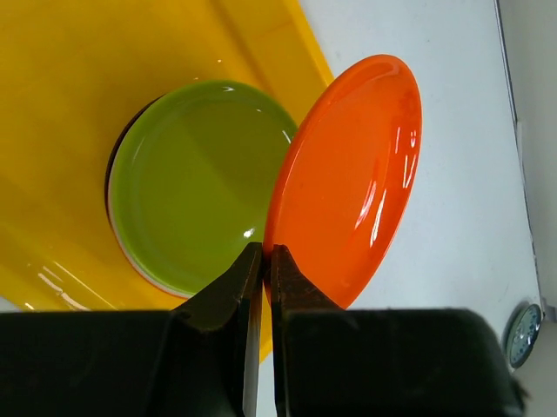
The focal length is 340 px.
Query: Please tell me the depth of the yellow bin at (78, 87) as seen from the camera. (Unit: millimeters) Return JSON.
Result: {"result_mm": 217}
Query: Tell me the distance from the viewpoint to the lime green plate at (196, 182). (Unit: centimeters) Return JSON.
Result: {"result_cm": 22.5}
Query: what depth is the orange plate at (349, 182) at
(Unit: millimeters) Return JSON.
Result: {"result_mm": 189}
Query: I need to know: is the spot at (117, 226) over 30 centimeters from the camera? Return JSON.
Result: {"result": false}
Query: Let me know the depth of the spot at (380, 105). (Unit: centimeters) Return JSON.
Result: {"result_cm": 18.4}
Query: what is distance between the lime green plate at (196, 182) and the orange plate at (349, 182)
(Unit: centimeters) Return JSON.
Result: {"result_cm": 10.1}
